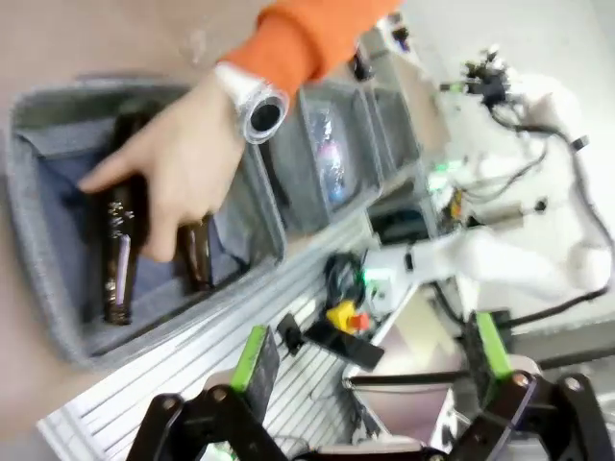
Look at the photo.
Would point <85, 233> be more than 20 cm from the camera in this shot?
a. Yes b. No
a.

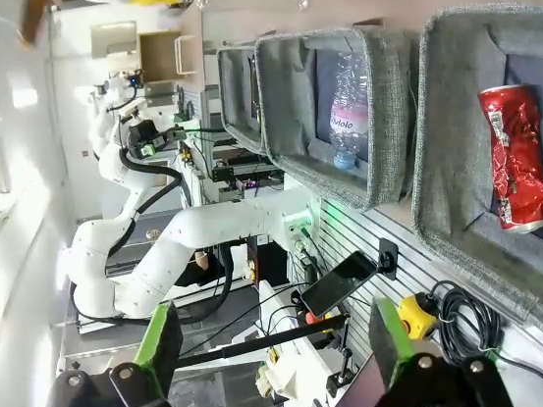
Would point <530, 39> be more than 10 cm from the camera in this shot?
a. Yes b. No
a.

